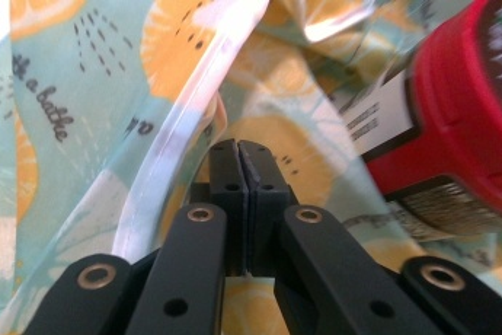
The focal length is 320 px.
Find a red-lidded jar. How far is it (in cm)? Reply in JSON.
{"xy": [437, 121], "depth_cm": 8.0}
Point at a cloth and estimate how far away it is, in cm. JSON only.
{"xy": [56, 156], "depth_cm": 8.0}
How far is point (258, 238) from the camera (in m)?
0.075
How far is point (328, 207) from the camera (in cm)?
10.4
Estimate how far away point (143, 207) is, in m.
0.060
